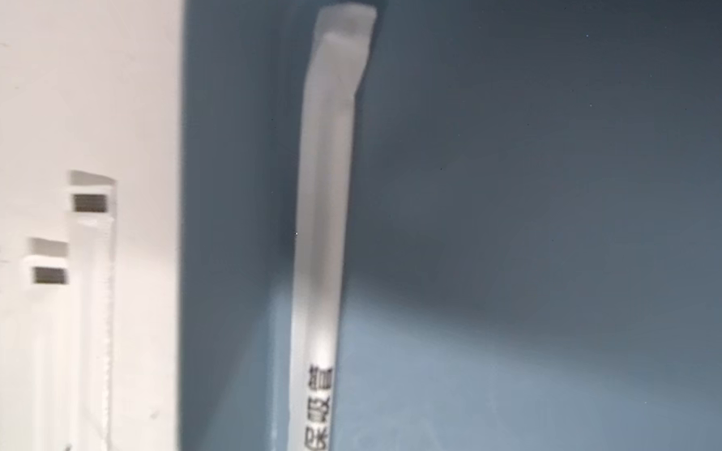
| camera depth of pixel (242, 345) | 4.9 inches |
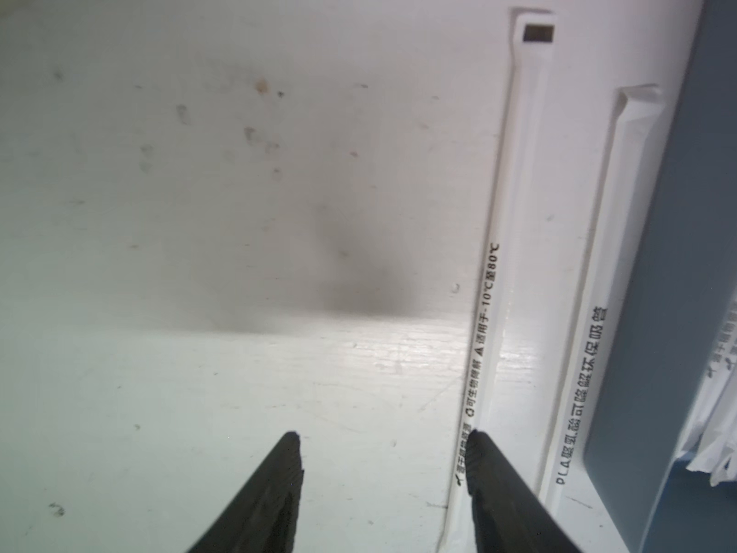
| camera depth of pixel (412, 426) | 5.7 inches |
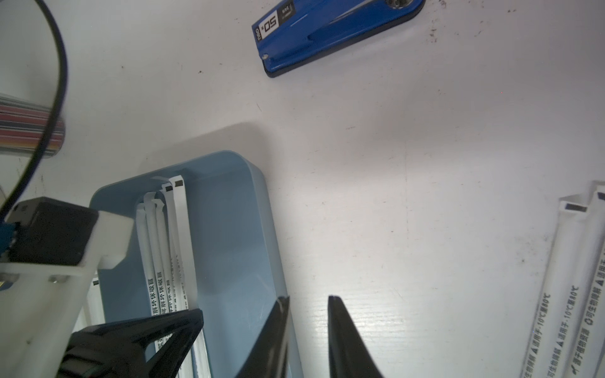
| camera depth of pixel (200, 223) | 8.9 inches |
